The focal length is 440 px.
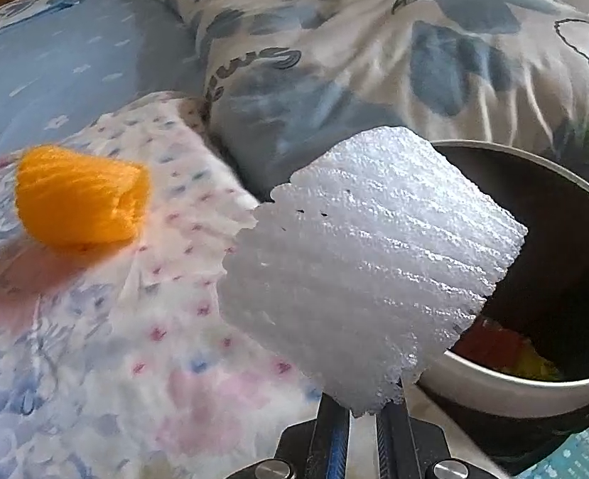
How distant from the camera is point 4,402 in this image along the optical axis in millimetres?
181

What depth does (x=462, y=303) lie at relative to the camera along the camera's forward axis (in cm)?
8.7

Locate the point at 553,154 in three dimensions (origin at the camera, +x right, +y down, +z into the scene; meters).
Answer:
(0.248, -0.088, 0.368)

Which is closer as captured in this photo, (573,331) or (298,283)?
(298,283)

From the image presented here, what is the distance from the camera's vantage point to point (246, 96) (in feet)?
1.22

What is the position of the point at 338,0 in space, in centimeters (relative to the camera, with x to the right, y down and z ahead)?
(5.1, -34.1, 55.5)

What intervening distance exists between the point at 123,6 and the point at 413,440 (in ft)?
4.81

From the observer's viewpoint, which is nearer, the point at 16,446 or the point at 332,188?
the point at 332,188

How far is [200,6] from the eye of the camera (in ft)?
2.55

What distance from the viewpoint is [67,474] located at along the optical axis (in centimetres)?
15.5

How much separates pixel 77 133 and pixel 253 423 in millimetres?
331

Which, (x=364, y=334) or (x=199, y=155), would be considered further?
(x=199, y=155)

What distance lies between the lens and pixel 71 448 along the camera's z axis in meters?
0.16

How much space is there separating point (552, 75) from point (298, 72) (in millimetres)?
251

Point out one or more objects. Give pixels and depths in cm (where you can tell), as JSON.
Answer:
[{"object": "bin", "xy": [492, 386], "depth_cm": 16.3}, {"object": "white foam net", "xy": [379, 266]}]

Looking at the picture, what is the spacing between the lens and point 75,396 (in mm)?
184

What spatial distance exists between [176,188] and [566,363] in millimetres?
308

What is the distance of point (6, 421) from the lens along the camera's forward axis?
0.567ft
